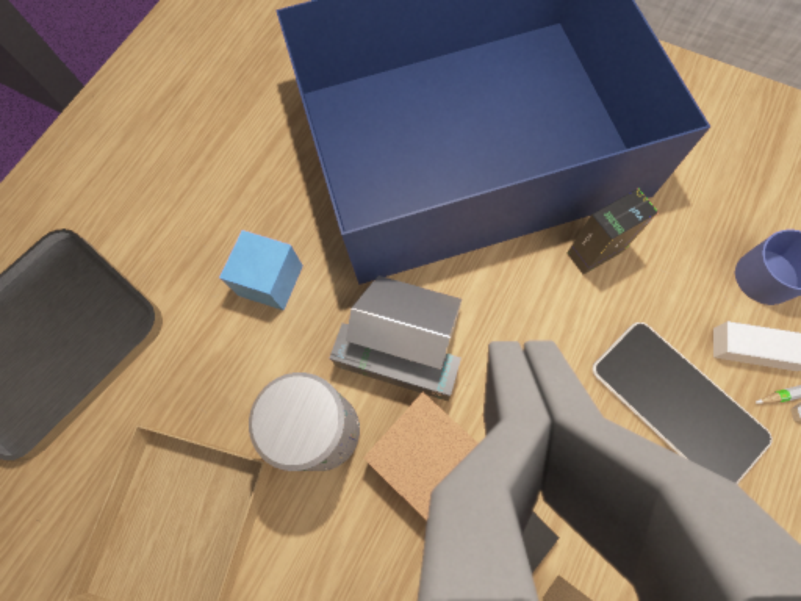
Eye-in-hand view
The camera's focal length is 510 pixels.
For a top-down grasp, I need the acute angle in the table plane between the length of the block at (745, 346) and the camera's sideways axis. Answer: 11°
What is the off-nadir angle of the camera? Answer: 19°
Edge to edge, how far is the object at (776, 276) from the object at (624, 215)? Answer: 111mm
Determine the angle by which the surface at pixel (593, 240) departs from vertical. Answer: 0°
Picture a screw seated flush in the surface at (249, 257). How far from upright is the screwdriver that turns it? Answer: 0°
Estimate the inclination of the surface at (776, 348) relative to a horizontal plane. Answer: 0°
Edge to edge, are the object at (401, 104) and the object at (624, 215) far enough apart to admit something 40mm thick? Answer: no
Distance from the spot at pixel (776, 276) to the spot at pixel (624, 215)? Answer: 198mm
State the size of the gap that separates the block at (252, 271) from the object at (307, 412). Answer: 93mm
